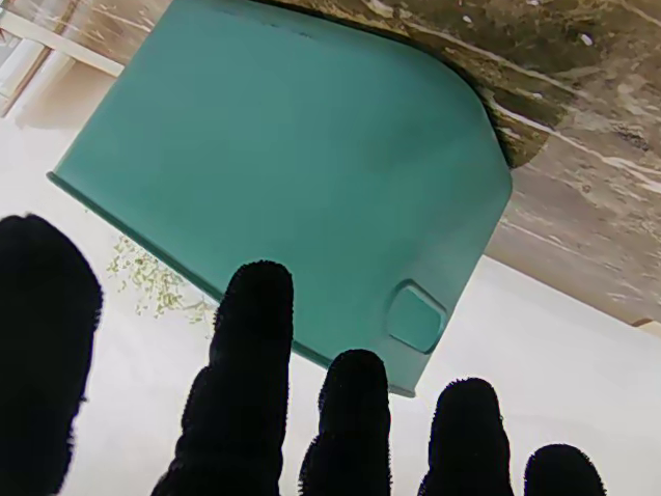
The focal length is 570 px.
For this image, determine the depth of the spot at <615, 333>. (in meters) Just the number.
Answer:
0.574
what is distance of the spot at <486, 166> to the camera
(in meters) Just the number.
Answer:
0.310
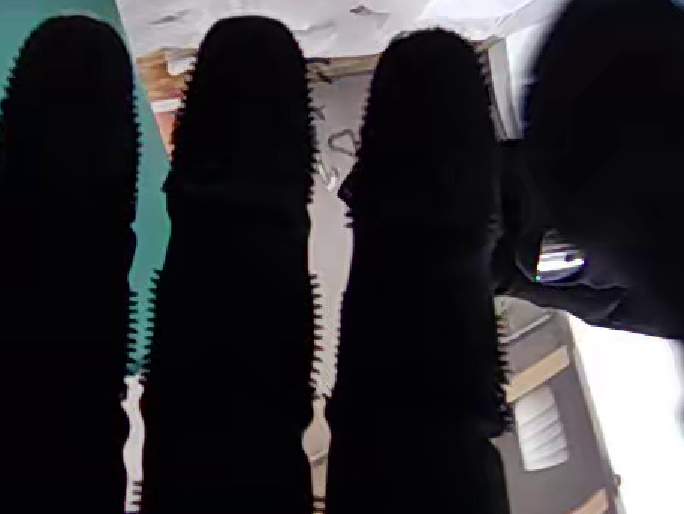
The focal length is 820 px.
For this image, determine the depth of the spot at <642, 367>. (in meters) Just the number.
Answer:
1.281
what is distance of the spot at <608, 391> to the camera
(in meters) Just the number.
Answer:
1.283
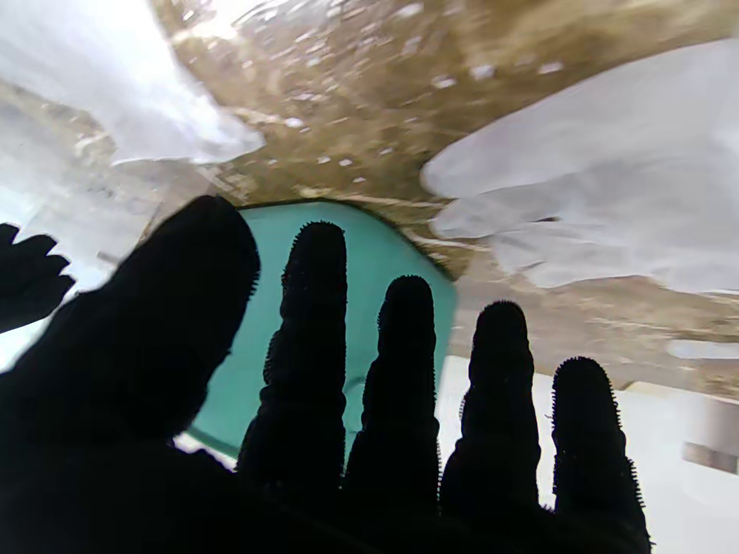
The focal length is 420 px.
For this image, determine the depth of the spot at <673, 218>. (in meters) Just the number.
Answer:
0.182
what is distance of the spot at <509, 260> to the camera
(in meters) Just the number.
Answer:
0.266
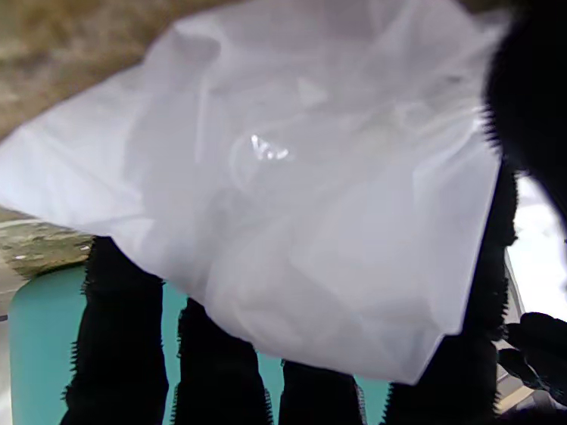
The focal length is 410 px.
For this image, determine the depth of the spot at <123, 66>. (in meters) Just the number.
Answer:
0.067
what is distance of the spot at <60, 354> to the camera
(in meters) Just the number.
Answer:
0.209
